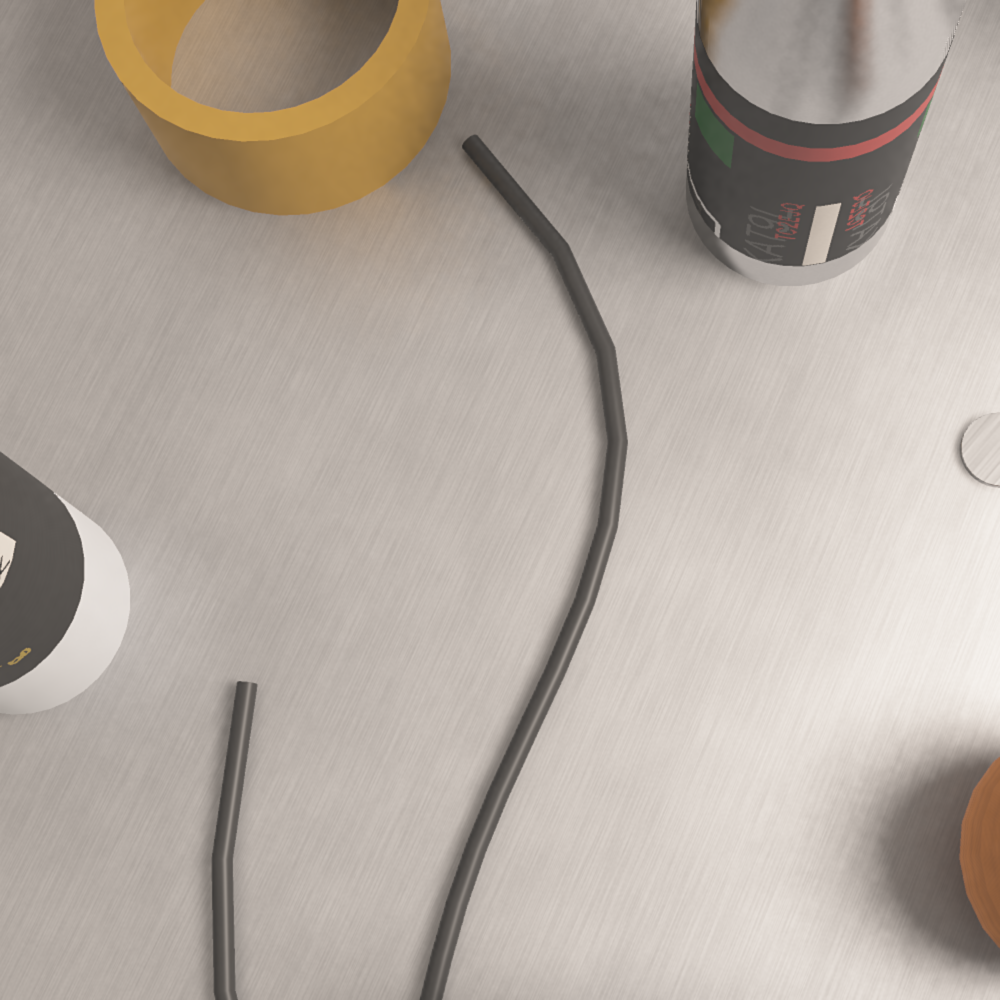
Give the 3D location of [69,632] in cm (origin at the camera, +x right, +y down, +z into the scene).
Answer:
(-10.9, 3.3, 42.9)

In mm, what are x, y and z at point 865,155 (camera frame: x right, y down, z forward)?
(86, -81, 400)

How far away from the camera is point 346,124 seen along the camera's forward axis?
0.452 meters

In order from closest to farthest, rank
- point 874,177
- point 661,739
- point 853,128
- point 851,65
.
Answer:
1. point 851,65
2. point 853,128
3. point 874,177
4. point 661,739

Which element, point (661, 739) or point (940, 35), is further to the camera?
point (661, 739)

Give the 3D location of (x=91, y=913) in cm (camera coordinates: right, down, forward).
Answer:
(-10.8, 10.9, 44.9)

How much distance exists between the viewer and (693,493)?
464 mm

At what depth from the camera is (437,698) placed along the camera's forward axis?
45.6 cm

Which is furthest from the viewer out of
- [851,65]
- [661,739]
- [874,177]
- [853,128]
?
[661,739]

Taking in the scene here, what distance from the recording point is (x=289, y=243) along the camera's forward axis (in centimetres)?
49.2

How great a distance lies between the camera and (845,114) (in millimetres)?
376

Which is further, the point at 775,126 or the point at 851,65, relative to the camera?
the point at 775,126

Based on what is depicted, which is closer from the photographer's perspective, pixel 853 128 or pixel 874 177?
pixel 853 128

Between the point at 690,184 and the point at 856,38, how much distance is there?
112 millimetres

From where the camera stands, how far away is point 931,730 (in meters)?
0.443

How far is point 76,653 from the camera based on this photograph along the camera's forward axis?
44.1cm

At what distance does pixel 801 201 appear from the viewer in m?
0.421

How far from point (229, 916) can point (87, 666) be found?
0.249 ft

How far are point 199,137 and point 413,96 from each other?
2.37 inches

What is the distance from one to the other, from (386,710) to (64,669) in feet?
0.278

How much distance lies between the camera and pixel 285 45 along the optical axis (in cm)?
50.7

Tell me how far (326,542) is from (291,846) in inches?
3.25

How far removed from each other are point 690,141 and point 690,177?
0.016 m
